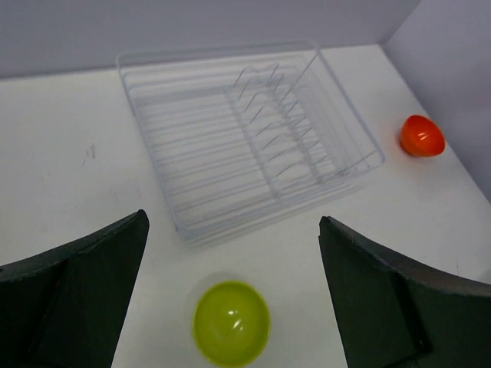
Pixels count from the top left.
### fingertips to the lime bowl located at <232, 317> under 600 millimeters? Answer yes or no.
Yes

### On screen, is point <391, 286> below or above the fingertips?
Below

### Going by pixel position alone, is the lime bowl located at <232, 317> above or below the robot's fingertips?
Below

